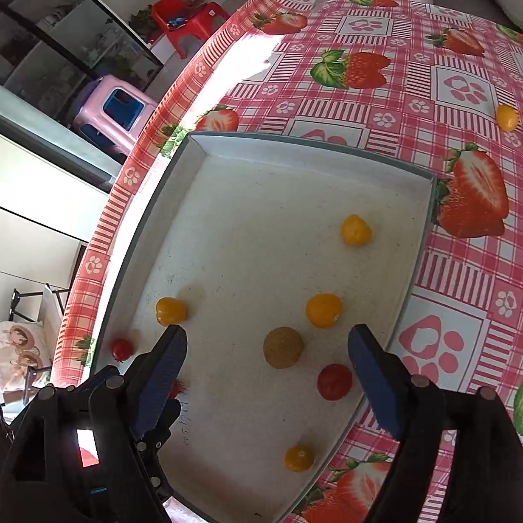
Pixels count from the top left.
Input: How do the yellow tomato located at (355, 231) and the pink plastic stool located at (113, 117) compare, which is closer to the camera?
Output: yellow tomato
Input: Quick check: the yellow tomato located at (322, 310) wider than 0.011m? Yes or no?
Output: yes
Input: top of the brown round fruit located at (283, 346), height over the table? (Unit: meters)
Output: 0.024
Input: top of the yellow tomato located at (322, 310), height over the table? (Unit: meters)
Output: 0.020
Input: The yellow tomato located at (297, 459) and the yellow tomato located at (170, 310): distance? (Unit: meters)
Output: 0.139
